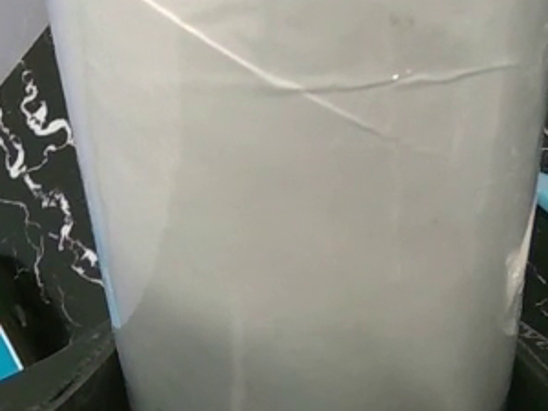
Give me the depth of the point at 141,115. 3.0in
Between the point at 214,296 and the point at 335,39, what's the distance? 1.3in
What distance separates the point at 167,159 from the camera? 3.0in
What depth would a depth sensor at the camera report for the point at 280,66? 2.7in
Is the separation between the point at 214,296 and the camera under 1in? nope
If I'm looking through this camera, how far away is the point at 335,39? 2.6in
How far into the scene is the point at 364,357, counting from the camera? 3.3in
